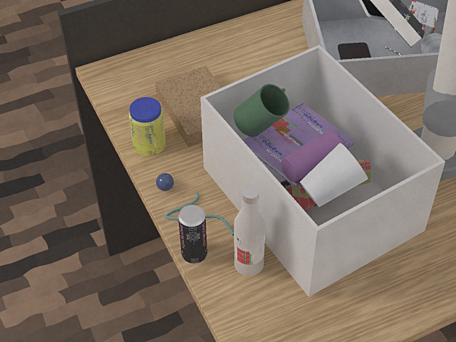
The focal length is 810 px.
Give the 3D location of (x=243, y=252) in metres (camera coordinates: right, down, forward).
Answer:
(0.030, 0.158, 1.571)

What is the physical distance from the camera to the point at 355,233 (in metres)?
1.52

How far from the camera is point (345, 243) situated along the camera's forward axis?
1526 millimetres

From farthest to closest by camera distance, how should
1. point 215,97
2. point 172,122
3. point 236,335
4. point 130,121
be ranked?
1. point 172,122
2. point 130,121
3. point 215,97
4. point 236,335

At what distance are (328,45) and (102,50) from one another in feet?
1.89

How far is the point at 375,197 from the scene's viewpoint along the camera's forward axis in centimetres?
147.8

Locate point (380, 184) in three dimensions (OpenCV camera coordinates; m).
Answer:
(0.332, 0.030, 1.765)

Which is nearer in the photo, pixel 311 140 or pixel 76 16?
pixel 311 140

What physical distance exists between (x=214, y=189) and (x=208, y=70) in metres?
0.34

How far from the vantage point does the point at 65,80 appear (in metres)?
3.23

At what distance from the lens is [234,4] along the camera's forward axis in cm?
213.3

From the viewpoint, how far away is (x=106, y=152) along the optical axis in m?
2.31

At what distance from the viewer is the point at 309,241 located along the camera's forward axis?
4.853ft

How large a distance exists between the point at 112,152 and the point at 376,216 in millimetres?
1018

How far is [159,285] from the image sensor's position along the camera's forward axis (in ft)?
8.52

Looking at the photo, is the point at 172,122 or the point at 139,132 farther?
the point at 172,122

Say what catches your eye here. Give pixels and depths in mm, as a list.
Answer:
- can (192, 234): 1568 mm
- cup (333, 176): 1509 mm

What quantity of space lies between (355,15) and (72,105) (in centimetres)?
137.3
